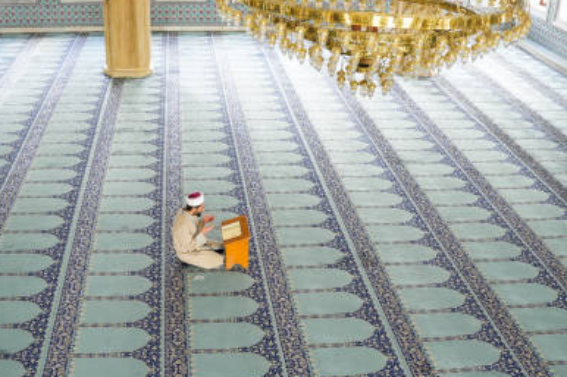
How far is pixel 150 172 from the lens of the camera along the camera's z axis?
646 centimetres

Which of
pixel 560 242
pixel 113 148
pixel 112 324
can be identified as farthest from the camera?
pixel 113 148

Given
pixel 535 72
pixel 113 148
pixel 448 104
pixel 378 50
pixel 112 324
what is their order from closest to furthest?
pixel 378 50 → pixel 112 324 → pixel 113 148 → pixel 448 104 → pixel 535 72

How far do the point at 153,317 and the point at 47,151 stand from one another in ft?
10.0

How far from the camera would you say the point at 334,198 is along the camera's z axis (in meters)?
6.18

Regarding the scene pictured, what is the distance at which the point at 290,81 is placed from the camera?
9.37 meters

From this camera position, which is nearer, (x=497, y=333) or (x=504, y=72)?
(x=497, y=333)

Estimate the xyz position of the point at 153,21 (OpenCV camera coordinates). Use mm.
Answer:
(-2282, -2946, 11880)

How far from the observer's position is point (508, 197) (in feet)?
20.9

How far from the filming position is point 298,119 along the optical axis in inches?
315

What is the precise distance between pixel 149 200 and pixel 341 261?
1812 millimetres

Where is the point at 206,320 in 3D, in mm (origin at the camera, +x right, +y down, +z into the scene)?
(-506, 865, 4489)

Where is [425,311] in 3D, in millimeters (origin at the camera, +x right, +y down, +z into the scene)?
(944, 827, 4743)

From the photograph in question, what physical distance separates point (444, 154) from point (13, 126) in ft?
15.3

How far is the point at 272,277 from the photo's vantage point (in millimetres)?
4988

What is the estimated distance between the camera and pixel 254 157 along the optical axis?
6.91 metres

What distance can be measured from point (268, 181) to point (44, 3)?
7.07m

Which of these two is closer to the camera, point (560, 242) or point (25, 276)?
point (25, 276)

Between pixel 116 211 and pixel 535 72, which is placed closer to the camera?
pixel 116 211

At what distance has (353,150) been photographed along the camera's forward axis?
23.7ft

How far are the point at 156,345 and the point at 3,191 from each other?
264 cm

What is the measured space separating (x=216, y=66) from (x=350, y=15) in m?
6.94

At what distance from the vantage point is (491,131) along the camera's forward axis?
794cm
